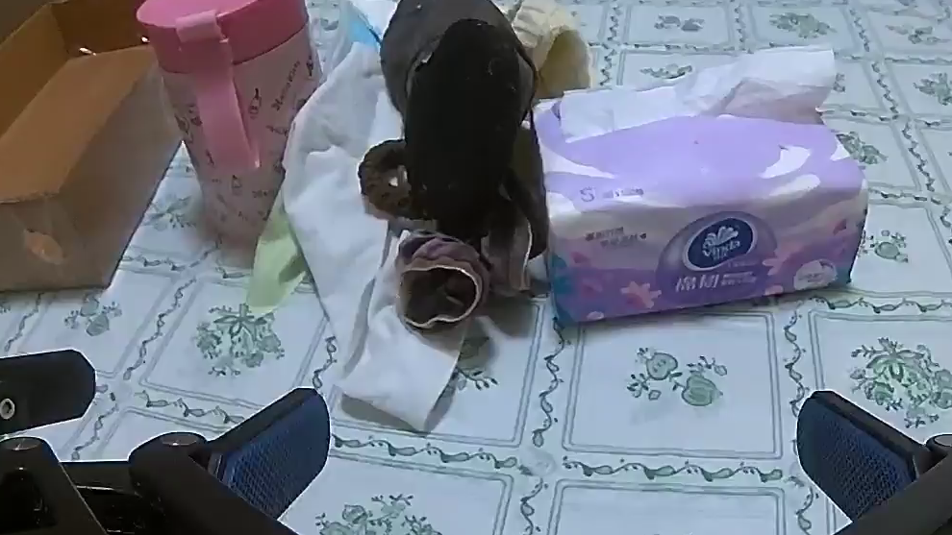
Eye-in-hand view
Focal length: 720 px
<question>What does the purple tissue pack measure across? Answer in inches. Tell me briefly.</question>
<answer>Roughly 3.1in.</answer>
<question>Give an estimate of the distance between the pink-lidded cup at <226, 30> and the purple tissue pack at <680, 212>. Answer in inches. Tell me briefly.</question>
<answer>8.5in</answer>
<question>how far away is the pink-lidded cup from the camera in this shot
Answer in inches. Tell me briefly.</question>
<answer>Roughly 11.6in.</answer>
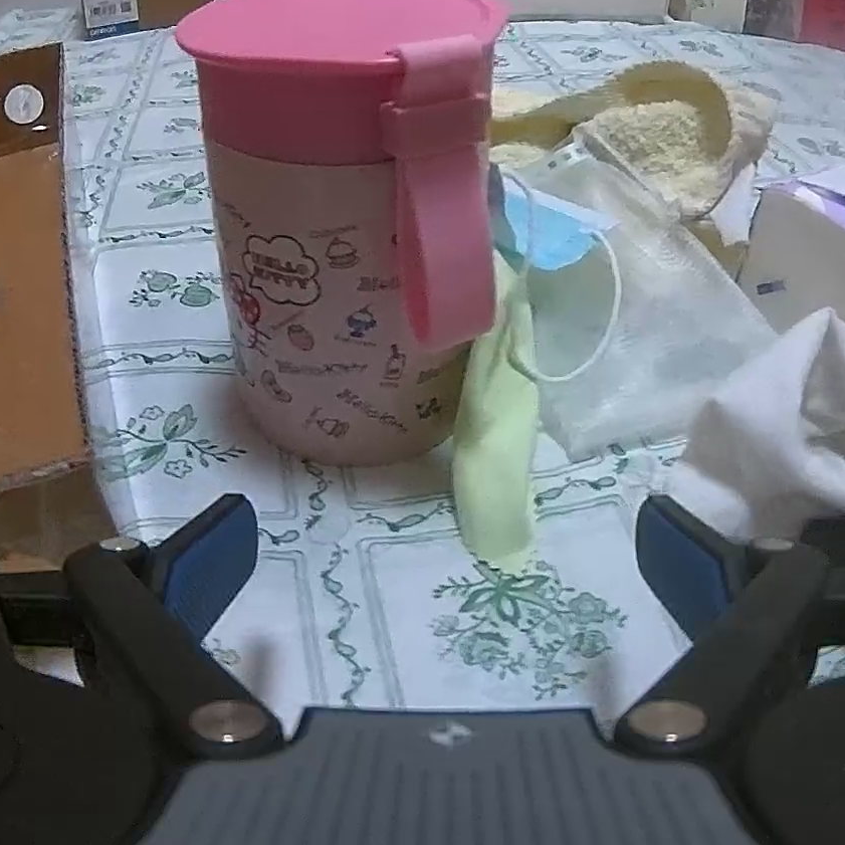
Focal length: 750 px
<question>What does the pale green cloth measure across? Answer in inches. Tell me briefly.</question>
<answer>Roughly 1.0in.</answer>
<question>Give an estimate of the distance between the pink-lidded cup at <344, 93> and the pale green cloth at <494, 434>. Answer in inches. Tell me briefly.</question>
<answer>4.4in</answer>
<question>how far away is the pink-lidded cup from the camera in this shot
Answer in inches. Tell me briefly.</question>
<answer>Roughly 6.4in.</answer>
